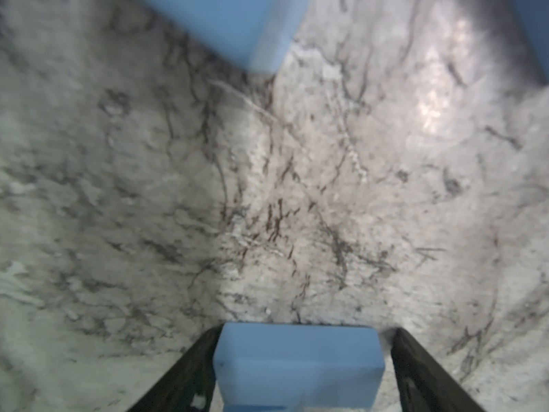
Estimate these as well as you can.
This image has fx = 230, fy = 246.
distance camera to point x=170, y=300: 91 millimetres
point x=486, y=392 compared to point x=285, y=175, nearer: point x=285, y=175
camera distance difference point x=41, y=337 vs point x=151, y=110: 46 millimetres
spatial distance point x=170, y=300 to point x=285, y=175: 64 millimetres
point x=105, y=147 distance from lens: 67 millimetres
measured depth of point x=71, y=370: 117 millimetres
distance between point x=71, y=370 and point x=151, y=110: 125 millimetres
